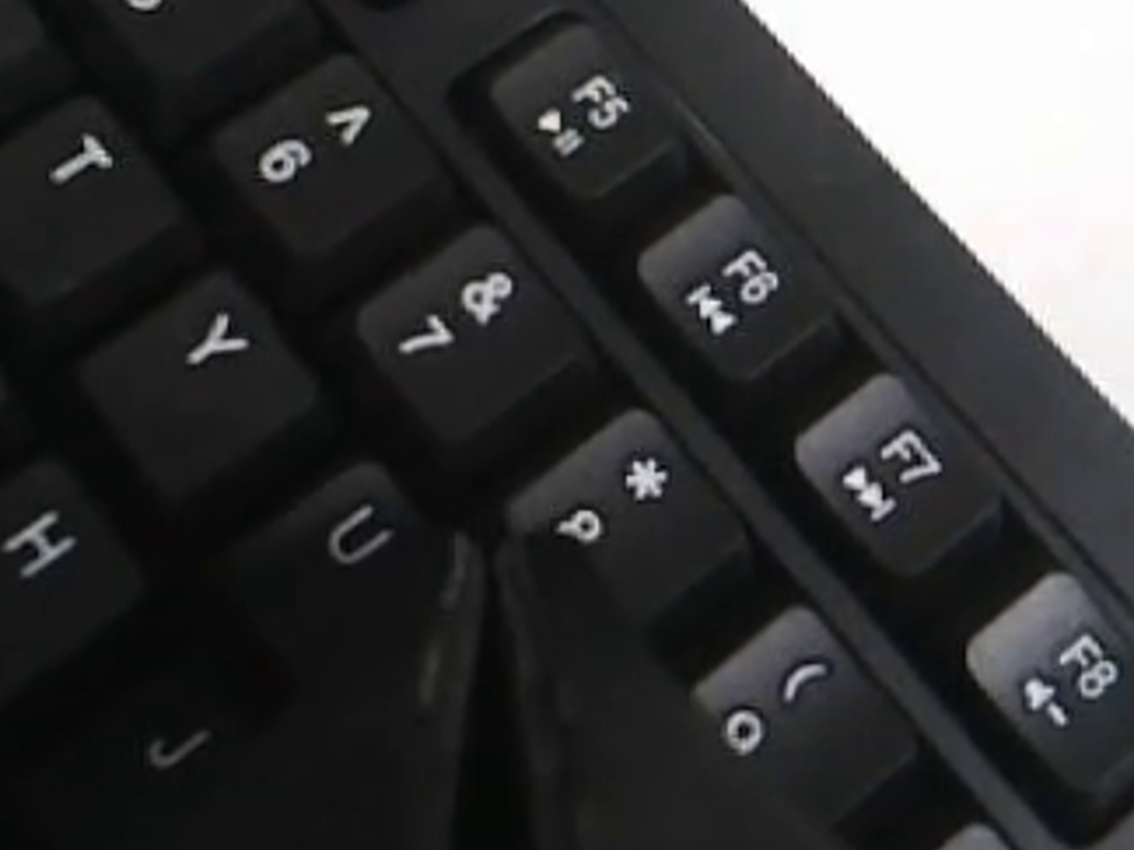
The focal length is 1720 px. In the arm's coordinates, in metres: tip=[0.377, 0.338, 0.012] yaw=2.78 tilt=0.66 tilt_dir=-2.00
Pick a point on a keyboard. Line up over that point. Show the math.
Keyboard: pixel (40, 134)
Spot straight below the gripper: (478, 755)
Error right in the picture ≈ -0.035 m
Error up in the picture ≈ 0.048 m
Picture right, in the arm's axes = (cos(yaw), sin(yaw)) = (cos(2.78), sin(2.78)) = (-0.935, 0.354)
Picture up, in the arm's axes = (-sin(yaw), cos(yaw)) = (-0.354, -0.935)
Move = error right * picture right + error up * picture up = -0.035 * (-0.935, 0.354) + 0.048 * (-0.354, -0.935) = (0.016, -0.057) m
Goal = tip + move = (0.377, 0.338) + (0.016, -0.057) = (0.393, 0.281) m
Distance to move = sqrt(0.016^2 + (-0.057)^2) = 0.059 m
Lined up to begin with (within 0.02 m)? 0.059 >= 0.02, so no
